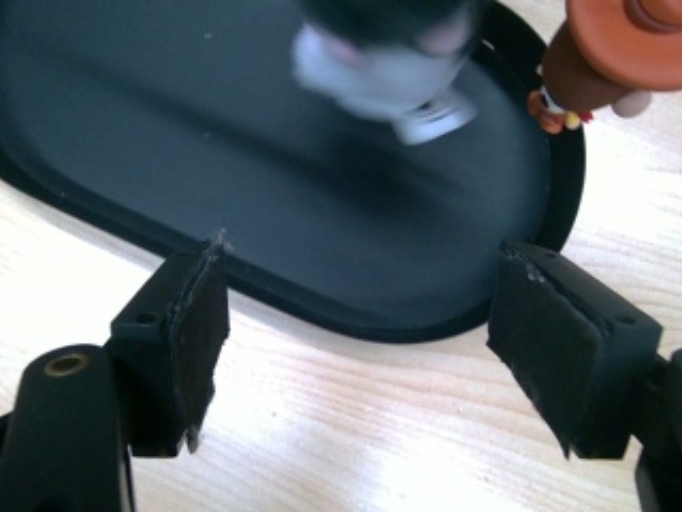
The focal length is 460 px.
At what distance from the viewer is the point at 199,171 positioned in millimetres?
221

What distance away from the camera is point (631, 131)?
0.223 meters

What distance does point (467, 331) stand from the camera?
0.216 metres

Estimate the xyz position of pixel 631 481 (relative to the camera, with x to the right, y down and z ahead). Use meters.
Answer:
(0.135, 0.105, 0.220)

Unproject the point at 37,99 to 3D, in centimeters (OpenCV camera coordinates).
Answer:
(-15.1, -7.8, 22.2)

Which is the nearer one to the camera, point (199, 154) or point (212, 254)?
point (212, 254)

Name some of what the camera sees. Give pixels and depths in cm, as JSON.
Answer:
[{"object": "black tray", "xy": [82, 148], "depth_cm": 22.2}]

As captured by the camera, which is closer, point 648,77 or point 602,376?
point 602,376

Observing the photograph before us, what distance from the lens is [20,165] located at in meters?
0.222

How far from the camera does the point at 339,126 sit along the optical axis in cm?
22.1

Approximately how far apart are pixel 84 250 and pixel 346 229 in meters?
0.130

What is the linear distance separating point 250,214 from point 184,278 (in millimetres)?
140

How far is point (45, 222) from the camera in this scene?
0.735 feet

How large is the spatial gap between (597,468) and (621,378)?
0.184m

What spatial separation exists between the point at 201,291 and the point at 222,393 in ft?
0.499

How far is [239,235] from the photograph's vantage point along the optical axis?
22.1 centimetres

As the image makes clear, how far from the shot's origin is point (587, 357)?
0.244ft

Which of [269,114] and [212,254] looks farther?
[269,114]
